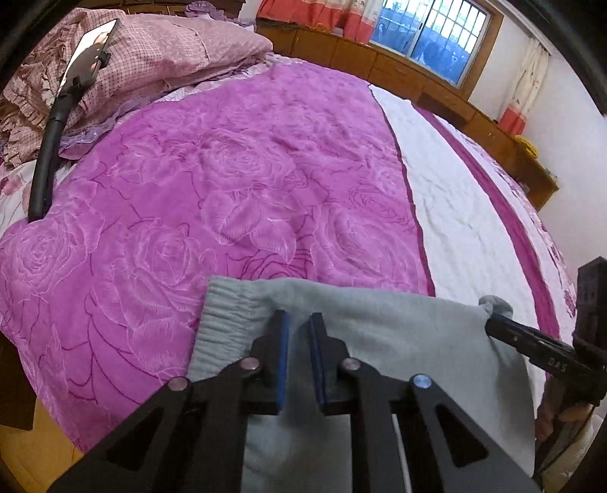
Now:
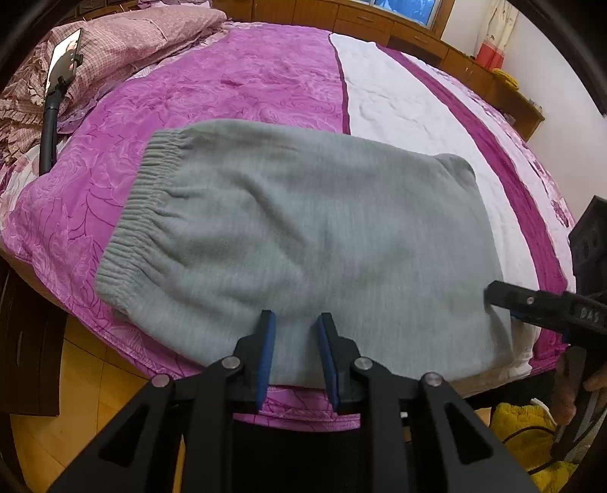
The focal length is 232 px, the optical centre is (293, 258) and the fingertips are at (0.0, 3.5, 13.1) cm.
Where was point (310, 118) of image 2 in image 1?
[387, 233]
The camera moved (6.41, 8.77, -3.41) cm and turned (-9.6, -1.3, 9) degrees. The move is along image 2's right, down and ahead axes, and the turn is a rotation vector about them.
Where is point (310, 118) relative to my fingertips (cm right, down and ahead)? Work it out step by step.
Same point in image 1: (387, 233)
Lens distortion: significant, but it mostly cancels in the depth
Without the rotation = (387, 233) rotated by (9.6, 1.3, -9) degrees = (388, 176)
Shift in x = 388 - 310 = 78 px
Pixels from centre = 388 - 293 = 95 px
Depth = (focal length * move right - pixels from centre * move ahead) / shift = (232 * 6.41 - 95 * (-3.41)) / 78 = (1487.12 - (-323.95)) / 78 = 1811.07 / 78 = 23.2 cm
Right of the camera ~ 2.0 cm
Down from the camera ~ -16.2 cm
Offset = (right, down, depth) - fingertips = (2.0, -16.2, 23.2) - (0.0, 3.5, 13.1) = (2.0, -19.7, 10.1) cm
Would closing now pinch that exact spot? no
